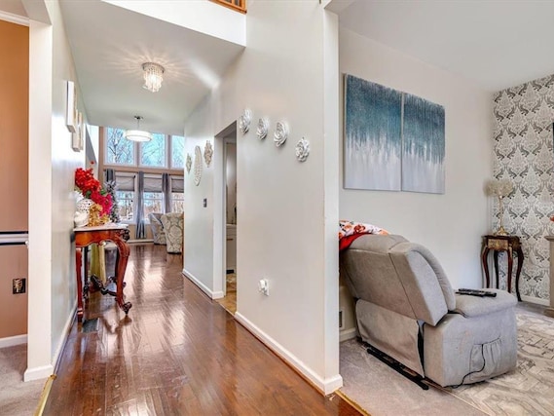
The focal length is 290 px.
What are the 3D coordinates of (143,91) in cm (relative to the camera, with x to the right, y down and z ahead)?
(-173, -152, 375)

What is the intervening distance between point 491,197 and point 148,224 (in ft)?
30.9

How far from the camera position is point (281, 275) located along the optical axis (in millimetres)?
2187

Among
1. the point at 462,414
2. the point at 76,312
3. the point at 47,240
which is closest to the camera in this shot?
the point at 462,414

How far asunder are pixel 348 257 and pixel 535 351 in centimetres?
173

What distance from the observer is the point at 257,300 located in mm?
2523

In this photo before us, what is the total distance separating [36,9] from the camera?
68.5 inches

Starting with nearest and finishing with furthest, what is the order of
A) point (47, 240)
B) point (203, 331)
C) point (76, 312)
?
point (47, 240) < point (203, 331) < point (76, 312)

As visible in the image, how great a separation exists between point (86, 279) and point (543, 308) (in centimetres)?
574

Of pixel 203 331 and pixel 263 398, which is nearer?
pixel 263 398

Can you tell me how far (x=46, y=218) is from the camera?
187cm

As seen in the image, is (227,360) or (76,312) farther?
(76,312)

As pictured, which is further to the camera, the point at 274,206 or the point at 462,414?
the point at 274,206

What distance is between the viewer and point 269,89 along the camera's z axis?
2379 mm

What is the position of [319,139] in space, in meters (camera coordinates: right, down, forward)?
(0.26, -0.42, 1.77)

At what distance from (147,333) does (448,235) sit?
130 inches

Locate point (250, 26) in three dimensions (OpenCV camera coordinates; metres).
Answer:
(-0.24, -1.68, 2.67)

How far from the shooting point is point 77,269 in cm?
289

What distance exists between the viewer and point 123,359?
82.9 inches

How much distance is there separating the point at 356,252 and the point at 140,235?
362 inches

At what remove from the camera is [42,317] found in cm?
186

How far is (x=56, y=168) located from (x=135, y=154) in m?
8.60

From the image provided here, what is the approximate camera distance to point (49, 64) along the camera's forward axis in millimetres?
1855
